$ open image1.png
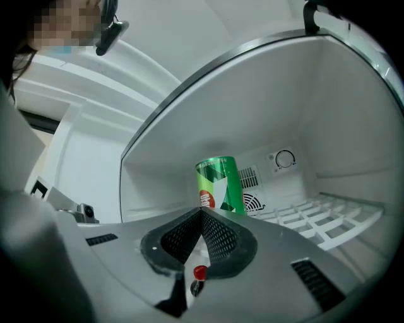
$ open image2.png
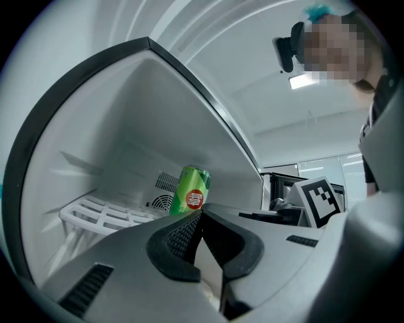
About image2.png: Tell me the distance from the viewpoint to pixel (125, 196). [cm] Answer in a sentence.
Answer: The distance between the camera and pixel (125, 196) comes out to 18.4cm.
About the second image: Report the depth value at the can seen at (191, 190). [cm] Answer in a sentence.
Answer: From the look of it, the can seen at (191, 190) is 16.2cm from the camera.
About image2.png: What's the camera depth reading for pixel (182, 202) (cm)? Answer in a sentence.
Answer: The camera sees pixel (182, 202) at a depth of 15.6cm.
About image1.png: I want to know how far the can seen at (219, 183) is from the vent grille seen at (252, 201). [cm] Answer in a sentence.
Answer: The segment joining the can seen at (219, 183) and the vent grille seen at (252, 201) has a length of 14.5cm.
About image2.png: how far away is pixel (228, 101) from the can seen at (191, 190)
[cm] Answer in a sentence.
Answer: The segment joining the can seen at (191, 190) and pixel (228, 101) has a length of 221.5cm.
